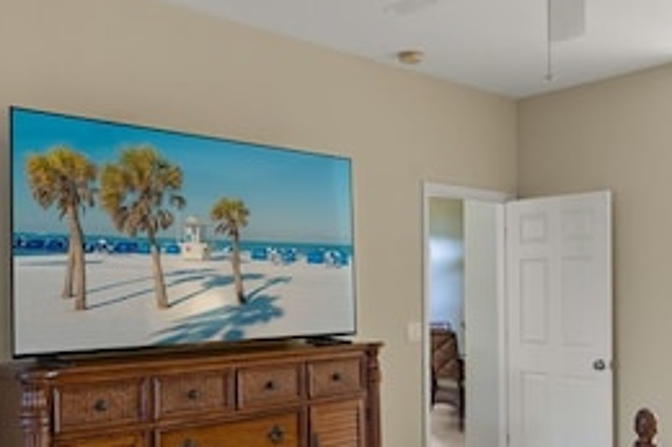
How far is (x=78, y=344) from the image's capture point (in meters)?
2.95

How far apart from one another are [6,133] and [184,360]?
115cm

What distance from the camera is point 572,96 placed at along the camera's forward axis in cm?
477

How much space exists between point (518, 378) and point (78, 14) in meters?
3.39

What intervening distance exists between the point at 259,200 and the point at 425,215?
1.32 meters

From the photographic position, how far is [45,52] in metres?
3.23

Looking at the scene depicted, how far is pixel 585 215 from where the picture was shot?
4477 millimetres

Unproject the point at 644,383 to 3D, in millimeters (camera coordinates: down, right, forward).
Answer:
(979, 1885, 4150)

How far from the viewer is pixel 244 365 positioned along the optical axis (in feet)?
10.2

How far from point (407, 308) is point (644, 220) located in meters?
1.55

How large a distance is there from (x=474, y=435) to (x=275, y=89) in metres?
2.97

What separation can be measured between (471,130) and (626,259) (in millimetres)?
1321

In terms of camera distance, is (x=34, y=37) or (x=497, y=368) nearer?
(x=34, y=37)

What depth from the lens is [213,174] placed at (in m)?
3.41

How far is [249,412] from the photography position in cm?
310

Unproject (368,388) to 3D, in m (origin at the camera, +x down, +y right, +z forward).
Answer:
(0.84, 0.18, 3.56)

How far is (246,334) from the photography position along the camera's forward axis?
3446mm

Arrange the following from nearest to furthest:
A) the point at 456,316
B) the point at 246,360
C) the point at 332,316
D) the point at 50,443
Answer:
the point at 50,443
the point at 246,360
the point at 332,316
the point at 456,316

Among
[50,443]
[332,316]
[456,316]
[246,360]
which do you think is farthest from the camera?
[456,316]

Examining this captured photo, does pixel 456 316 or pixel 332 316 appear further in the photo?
pixel 456 316

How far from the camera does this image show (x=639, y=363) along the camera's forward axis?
4197 mm

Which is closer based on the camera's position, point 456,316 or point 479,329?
point 479,329

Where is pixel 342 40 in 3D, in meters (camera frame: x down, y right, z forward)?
(-0.96, 0.06, 4.00)
